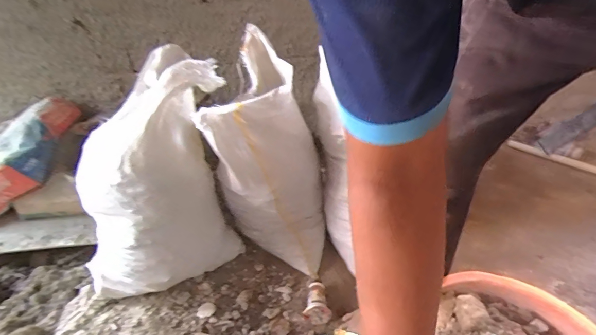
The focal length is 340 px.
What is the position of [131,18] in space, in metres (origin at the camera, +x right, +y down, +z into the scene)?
(-0.486, -0.436, 0.980)

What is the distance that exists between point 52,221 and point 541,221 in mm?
1475

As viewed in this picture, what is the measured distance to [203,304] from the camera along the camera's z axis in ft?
2.626

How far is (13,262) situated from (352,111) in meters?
1.136

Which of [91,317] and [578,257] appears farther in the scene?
[578,257]

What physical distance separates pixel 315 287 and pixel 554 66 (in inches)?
26.29

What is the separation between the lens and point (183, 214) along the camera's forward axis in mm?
748

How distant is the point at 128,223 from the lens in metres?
0.688

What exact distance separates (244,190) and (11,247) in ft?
2.432

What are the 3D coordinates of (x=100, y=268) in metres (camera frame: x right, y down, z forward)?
(-0.452, 0.233, 0.769)

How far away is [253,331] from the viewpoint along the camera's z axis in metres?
0.789

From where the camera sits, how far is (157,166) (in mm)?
668

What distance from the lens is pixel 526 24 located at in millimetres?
424

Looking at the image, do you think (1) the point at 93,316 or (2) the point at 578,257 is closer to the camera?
(1) the point at 93,316

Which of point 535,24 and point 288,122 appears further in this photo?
point 288,122

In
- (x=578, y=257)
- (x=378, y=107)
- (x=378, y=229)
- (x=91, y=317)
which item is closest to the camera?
(x=378, y=107)

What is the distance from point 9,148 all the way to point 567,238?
1632 mm

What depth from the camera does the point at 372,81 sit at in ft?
0.772

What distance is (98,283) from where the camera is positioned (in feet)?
2.539

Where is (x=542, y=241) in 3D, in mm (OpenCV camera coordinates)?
(712, 216, 977)

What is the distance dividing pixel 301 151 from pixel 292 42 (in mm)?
499

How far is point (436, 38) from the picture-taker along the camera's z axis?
21.1cm

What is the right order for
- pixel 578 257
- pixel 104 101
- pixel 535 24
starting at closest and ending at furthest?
pixel 535 24 → pixel 578 257 → pixel 104 101
